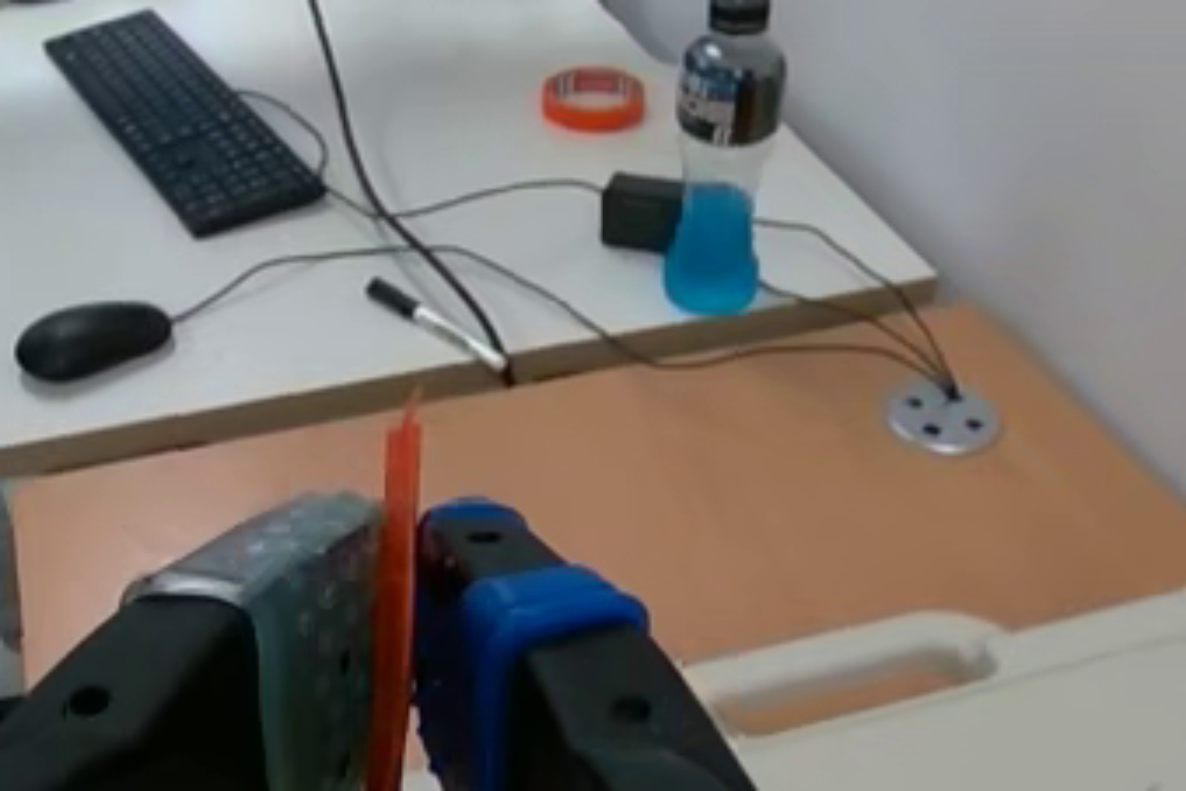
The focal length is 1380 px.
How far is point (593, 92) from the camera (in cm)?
120.3
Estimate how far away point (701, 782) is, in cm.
8.1
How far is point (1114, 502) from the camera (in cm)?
84.3
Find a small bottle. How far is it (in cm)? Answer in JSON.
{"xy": [736, 68], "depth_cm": 85.4}
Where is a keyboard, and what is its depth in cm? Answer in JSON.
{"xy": [169, 106], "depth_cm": 116.0}
